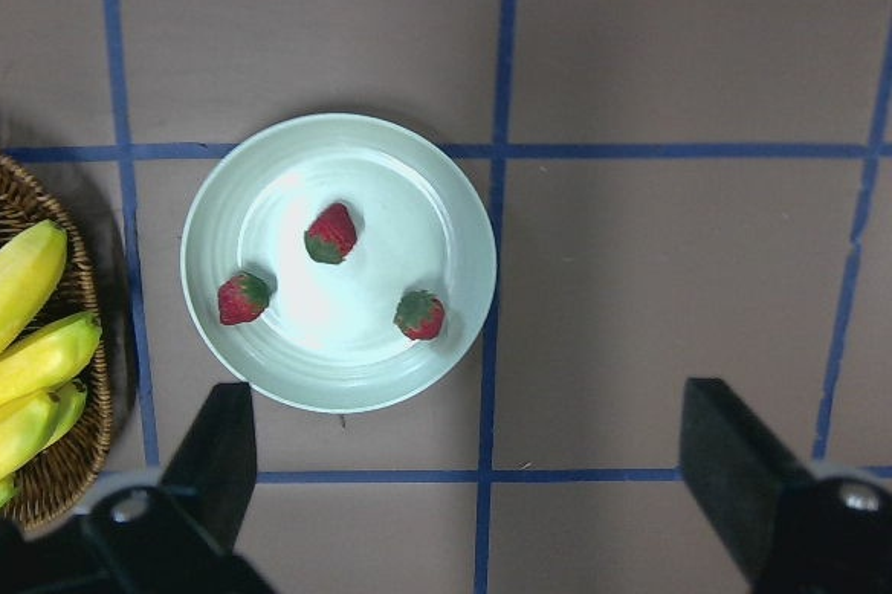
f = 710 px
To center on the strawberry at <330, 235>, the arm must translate left.
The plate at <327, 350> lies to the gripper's left.
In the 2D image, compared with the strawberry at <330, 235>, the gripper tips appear lower.
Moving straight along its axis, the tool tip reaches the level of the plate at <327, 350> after 30.4 cm.
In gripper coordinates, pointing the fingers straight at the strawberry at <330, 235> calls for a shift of 6.9 cm left and 2.5 cm down.
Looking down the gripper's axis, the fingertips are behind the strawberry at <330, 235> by 27.5 cm.
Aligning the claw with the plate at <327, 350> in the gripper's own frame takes 7.7 cm left and 11.1 cm down.
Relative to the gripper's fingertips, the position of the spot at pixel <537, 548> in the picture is lower.
